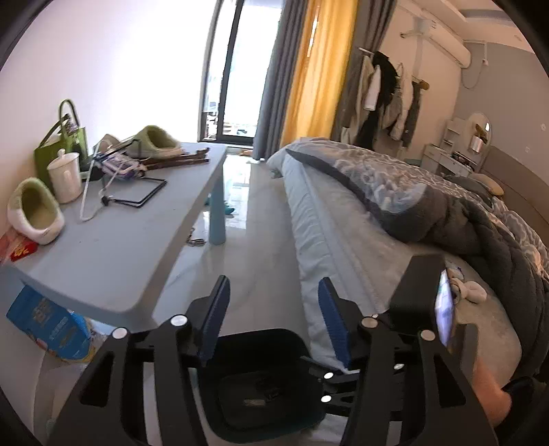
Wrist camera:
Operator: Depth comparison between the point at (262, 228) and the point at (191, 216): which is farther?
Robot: the point at (262, 228)
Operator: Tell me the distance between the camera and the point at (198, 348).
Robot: 0.067 meters
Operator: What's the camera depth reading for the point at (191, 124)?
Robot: 1.792 meters
